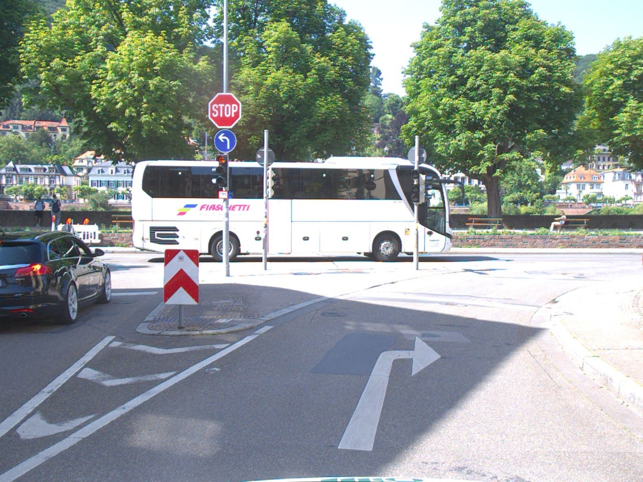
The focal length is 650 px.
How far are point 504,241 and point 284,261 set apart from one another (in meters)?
15.3

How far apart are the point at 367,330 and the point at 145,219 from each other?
15284 millimetres

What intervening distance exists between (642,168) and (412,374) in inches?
1900

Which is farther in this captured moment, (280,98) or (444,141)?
(444,141)

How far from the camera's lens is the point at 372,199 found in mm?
24386

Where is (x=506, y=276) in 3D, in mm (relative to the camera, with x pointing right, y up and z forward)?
(5567, -1013, 19436)

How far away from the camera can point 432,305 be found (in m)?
13.1

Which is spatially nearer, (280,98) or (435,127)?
(280,98)

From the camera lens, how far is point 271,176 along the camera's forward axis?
20.1 meters

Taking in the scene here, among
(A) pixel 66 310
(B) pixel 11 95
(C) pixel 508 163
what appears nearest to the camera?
(A) pixel 66 310

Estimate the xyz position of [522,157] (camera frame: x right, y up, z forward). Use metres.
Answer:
(11.72, 4.64, 37.54)

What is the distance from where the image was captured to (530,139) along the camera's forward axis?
3798cm

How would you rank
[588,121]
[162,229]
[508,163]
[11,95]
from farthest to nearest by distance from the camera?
[508,163] > [588,121] > [11,95] > [162,229]

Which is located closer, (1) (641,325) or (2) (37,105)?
(1) (641,325)

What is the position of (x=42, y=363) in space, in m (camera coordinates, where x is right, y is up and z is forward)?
(-3.23, -1.35, 7.61)

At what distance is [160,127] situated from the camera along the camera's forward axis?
3598 centimetres

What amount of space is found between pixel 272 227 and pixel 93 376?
17147mm

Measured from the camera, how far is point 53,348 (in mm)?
8594

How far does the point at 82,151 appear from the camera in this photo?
3799 centimetres

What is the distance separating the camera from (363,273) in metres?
18.9

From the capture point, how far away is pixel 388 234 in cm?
2451

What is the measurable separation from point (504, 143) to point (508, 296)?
28824 millimetres

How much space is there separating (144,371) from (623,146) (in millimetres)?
47299
